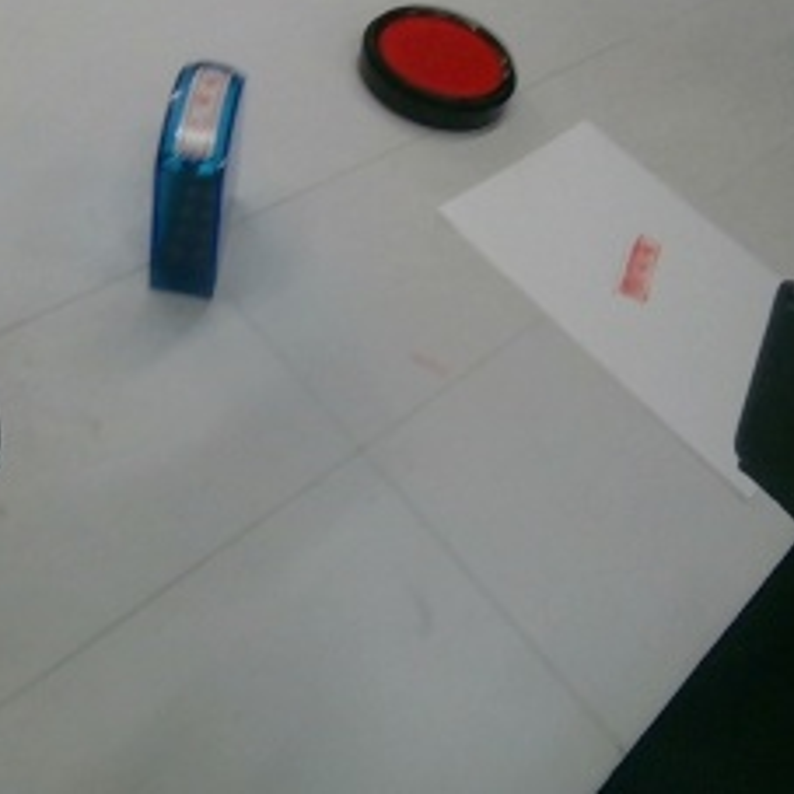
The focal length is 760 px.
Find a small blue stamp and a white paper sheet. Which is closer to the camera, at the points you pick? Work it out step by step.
Small blue stamp: at (197, 180), depth: about 21.3 cm
White paper sheet: at (624, 306), depth: about 28.4 cm
Compare the depths: 21.3 < 28.4
Answer: small blue stamp
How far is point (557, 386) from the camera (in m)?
0.257
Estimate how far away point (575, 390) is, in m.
0.258
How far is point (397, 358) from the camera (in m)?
0.250
